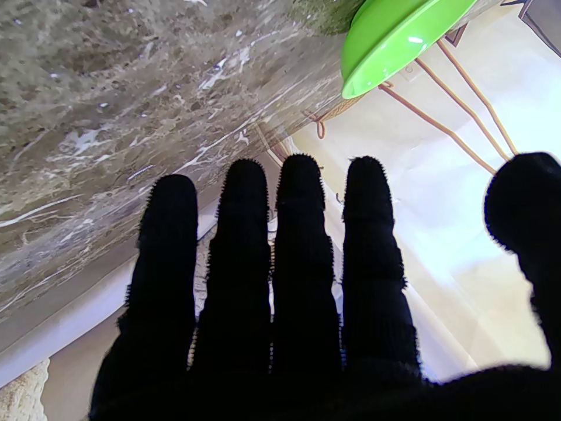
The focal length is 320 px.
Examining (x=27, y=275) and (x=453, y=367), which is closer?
(x=27, y=275)

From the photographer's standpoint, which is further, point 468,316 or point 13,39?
point 468,316

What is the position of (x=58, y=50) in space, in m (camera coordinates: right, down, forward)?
(-0.095, -0.069, 0.138)

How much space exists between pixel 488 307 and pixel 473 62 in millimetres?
516

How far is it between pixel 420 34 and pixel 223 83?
213 millimetres

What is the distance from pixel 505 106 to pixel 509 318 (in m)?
0.44

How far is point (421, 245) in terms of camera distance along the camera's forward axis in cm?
56.0

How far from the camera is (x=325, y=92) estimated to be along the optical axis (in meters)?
0.45

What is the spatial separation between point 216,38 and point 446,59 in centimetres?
67.4

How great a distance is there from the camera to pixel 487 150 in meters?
0.64

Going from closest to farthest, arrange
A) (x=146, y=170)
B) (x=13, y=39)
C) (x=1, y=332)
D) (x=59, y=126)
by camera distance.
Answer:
(x=13, y=39)
(x=59, y=126)
(x=146, y=170)
(x=1, y=332)

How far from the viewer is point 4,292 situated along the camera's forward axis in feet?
1.23

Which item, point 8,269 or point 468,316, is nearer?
point 8,269

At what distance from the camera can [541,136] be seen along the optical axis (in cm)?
65.6

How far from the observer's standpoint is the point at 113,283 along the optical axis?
0.48 metres

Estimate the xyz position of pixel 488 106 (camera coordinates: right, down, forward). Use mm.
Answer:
(445, -221, 662)

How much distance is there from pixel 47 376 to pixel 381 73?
1.910 feet

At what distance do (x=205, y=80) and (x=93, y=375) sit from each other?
43.8 cm

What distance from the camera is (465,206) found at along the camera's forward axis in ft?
1.95

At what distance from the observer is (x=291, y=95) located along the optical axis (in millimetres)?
372

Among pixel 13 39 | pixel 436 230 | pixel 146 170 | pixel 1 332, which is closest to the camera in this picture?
pixel 13 39

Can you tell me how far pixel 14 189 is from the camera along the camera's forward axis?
0.685ft

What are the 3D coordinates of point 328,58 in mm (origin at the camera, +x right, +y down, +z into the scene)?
(51, -162, 336)
